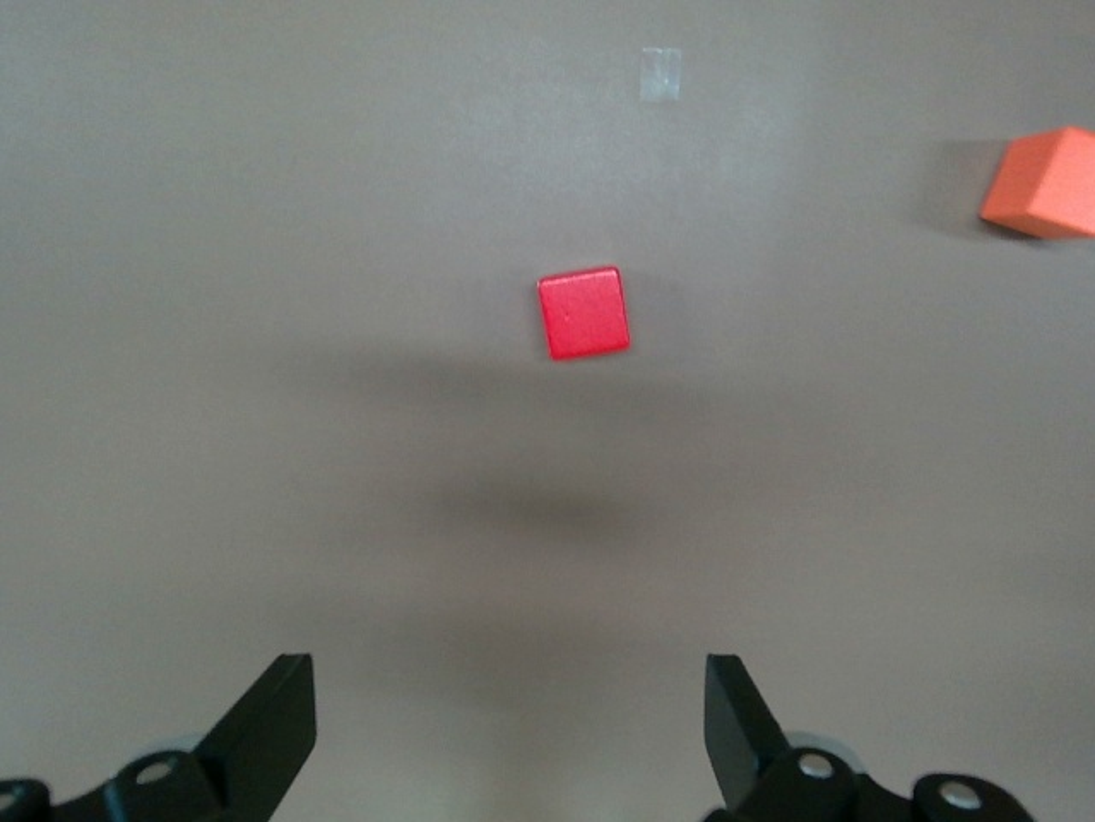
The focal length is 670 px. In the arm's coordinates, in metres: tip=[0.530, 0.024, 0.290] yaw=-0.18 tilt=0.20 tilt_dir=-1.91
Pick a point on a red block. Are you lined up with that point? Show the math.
Red block: at (584, 309)
Spot straight below the gripper: (550, 386)
Offset right in the picture ≈ 0.023 m
Offset up in the picture ≈ 0.058 m
Picture right, in the arm's axes = (cos(yaw), sin(yaw)) = (cos(-0.18), sin(-0.18)) = (0.984, -0.179)
Picture up, in the arm's axes = (-sin(yaw), cos(yaw)) = (0.179, 0.984)
Move = offset right * picture right + offset up * picture up = 0.023 * (0.984, -0.179) + 0.058 * (0.179, 0.984) = (0.033, 0.053) m
New position = tip + move = (0.530, 0.024) + (0.033, 0.053) = (0.563, 0.077) m
Distance to move = sqrt(0.033^2 + 0.053^2) = 0.062 m
Lined up (within 0.02 m)? 0.062 >= 0.02, so no
